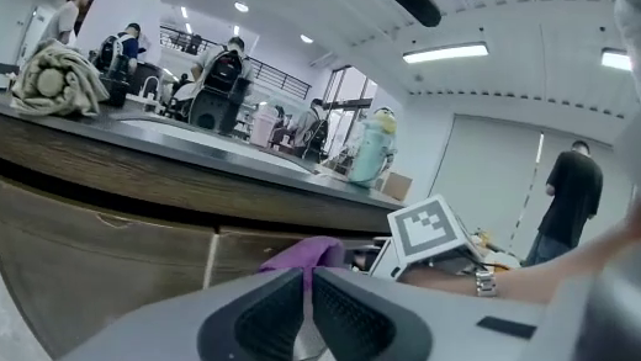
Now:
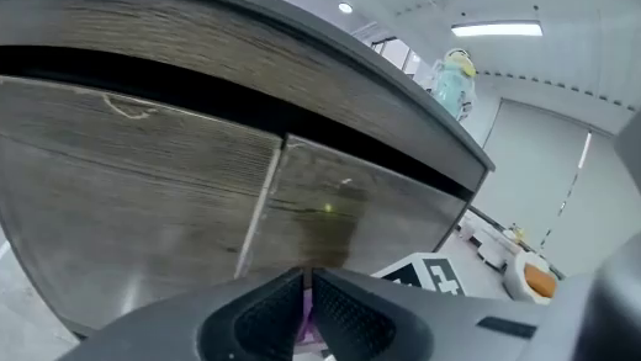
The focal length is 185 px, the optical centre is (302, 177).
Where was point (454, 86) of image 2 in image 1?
[376, 144]
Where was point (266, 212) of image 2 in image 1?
[214, 275]
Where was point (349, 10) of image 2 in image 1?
[309, 41]
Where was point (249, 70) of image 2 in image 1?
[186, 199]
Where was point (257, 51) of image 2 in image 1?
[188, 186]
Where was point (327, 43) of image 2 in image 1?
[234, 173]
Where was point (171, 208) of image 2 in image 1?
[149, 278]
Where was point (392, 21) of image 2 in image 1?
[348, 51]
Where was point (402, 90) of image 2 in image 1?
[298, 187]
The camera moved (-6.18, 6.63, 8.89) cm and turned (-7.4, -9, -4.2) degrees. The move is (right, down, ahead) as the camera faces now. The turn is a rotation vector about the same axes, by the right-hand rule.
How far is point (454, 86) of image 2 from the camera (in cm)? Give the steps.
In image 1: (376, 144)
Lens distortion: too large to triangulate
Depth by eye ~ 29.8 cm
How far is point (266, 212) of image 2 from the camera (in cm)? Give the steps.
In image 1: (214, 275)
Lens distortion: too large to triangulate
Depth by eye ~ 17.8 cm
